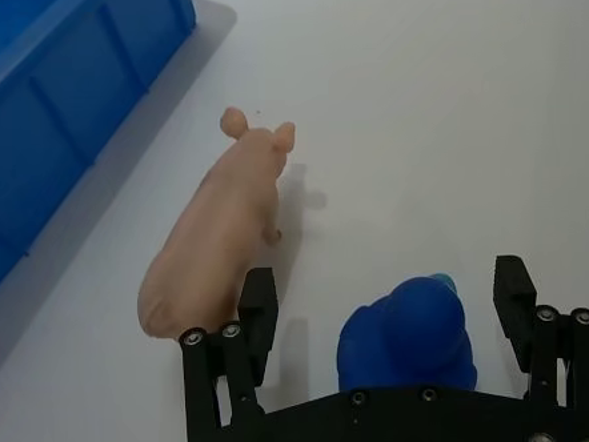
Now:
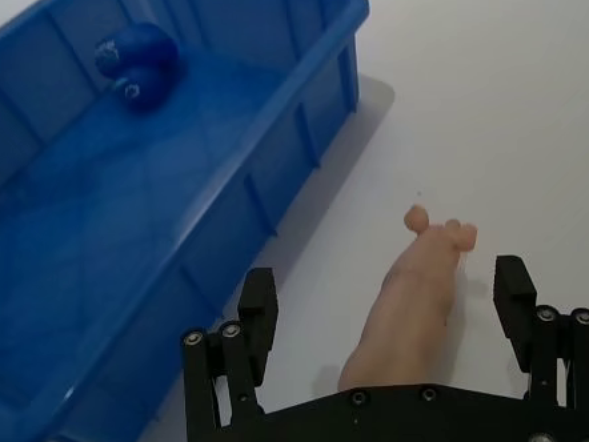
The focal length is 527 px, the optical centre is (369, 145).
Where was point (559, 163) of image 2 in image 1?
[404, 73]
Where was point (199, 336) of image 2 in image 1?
on the gripper
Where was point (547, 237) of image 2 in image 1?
[389, 144]
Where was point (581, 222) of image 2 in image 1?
[424, 127]
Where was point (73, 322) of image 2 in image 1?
out of view
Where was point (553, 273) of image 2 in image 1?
[394, 177]
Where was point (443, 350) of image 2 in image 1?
[276, 263]
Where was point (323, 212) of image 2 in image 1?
[151, 137]
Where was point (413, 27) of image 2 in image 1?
out of view
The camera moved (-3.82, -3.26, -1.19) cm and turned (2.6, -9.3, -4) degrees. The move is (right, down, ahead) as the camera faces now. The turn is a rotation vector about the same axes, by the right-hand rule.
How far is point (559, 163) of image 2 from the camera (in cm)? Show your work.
In image 1: (404, 73)
Lens distortion: small
Without the rotation = (404, 73) rotated by (-2.6, 9.3, 4) degrees = (495, 101)
Disparity in x = 495 − 559 = -64 px
Pixels from centre = 495 − 369 = 126 px
Depth = (focal length × move right − pixels from centre × move ahead) / disparity = (527 × (-3.82) − 126 × (-1.19)) / (-64) = (-2013.14 − (-149.94)) / (-64) = -1863.2 / (-64) = 29.1 cm
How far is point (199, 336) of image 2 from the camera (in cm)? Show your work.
In image 1: it moves with the camera, so can't triangulate
Depth by eye ≈ 14.8 cm
